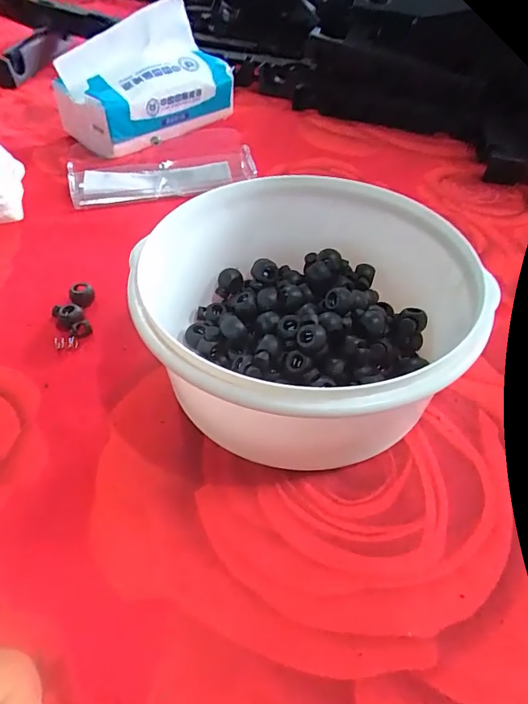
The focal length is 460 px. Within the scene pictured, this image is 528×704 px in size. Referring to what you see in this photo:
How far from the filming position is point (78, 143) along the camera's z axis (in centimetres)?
45.6

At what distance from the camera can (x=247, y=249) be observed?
0.284 m

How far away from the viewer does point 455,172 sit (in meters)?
0.430

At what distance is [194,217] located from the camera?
0.255 meters

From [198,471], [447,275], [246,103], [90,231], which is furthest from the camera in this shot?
[246,103]

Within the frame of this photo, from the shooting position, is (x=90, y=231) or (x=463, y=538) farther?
(x=90, y=231)

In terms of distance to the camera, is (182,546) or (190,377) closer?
(190,377)

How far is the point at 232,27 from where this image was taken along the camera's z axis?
0.646 meters

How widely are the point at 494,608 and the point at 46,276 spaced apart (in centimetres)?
32.7

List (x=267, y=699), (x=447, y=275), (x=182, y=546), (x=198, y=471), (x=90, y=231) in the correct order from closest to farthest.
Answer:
1. (x=267, y=699)
2. (x=182, y=546)
3. (x=198, y=471)
4. (x=447, y=275)
5. (x=90, y=231)

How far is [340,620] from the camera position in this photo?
7.21 inches

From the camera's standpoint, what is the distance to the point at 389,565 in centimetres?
19.7

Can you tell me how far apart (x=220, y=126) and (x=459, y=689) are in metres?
0.506

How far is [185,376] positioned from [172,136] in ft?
1.203

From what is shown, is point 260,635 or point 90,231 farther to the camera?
point 90,231

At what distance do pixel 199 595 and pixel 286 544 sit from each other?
4.2cm

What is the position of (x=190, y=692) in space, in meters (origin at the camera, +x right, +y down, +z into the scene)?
(-0.027, 0.124, 0.168)

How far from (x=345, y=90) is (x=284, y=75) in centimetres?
7.3

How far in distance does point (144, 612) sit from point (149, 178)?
0.338m

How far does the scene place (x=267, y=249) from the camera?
28.6 cm

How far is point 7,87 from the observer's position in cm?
56.1

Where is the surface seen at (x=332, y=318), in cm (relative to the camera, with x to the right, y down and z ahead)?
(3.7, -1.8, 24.8)

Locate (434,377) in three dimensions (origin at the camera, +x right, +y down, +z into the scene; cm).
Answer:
(6.4, 0.9, 17.3)
